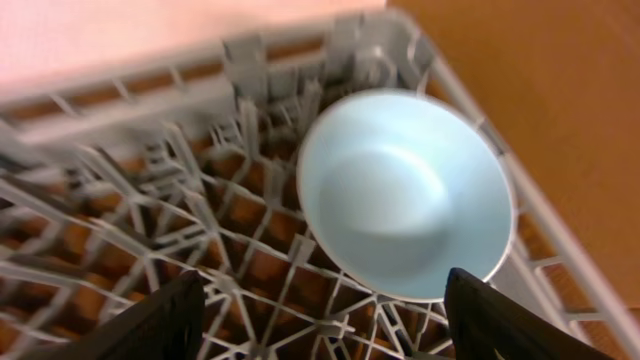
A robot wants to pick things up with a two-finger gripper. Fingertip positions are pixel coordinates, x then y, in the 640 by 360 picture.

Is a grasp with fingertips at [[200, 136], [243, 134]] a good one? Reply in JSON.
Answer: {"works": false, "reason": "finger_hits_object"}

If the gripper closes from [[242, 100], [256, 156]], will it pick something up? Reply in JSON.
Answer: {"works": true}

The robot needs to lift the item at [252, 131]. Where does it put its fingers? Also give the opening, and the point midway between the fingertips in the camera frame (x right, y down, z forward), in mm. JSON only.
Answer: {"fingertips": [[220, 127], [279, 127]], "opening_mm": 47, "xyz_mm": [-53, -41, 260]}

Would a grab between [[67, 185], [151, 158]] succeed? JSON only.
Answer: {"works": true}

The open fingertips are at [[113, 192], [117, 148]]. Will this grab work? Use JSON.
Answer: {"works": true}

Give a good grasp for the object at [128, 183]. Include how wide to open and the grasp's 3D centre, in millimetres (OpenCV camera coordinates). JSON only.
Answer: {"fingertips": [[88, 187], [130, 153]], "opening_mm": 36, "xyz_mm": [-151, -6, 235]}

